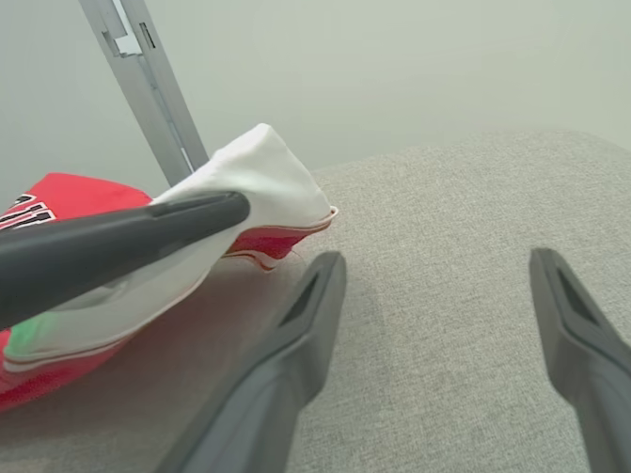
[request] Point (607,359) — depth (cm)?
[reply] 6.4 centimeters.
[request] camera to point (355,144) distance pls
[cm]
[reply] 80.1 centimeters.
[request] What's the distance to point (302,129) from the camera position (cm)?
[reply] 78.5 centimeters.
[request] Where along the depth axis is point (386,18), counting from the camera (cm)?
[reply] 69.3 centimeters.
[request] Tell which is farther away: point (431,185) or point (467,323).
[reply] Point (431,185).
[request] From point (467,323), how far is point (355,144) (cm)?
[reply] 59.1 centimeters.
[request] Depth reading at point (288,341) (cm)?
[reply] 8.2 centimeters.
